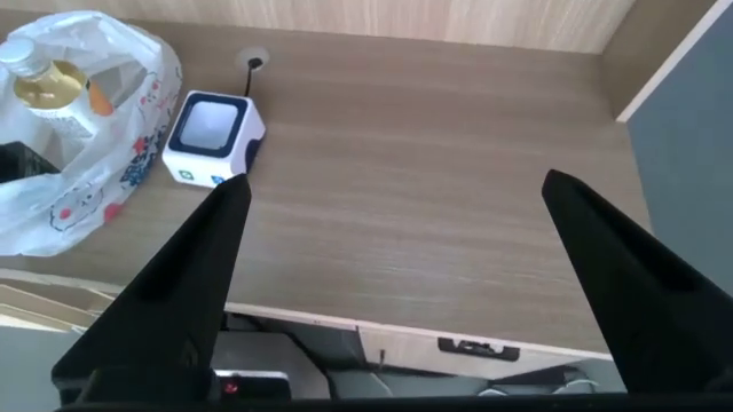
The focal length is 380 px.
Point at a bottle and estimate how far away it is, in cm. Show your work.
Pixel: (54, 89)
Edges: (29, 109), (71, 63)
Size in pixels = sqrt((71 - 29)^2 + (109 - 63)^2) = 62 px
Real size ≈ 6.9 cm
Distance from the camera = focal length * real size / size in pixels = 380 * 6.9 / 62 = 42.3 cm
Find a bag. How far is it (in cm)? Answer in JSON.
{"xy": [60, 205], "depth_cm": 42.1}
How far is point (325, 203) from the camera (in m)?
0.48
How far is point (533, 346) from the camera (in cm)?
39.3
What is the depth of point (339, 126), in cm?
54.9
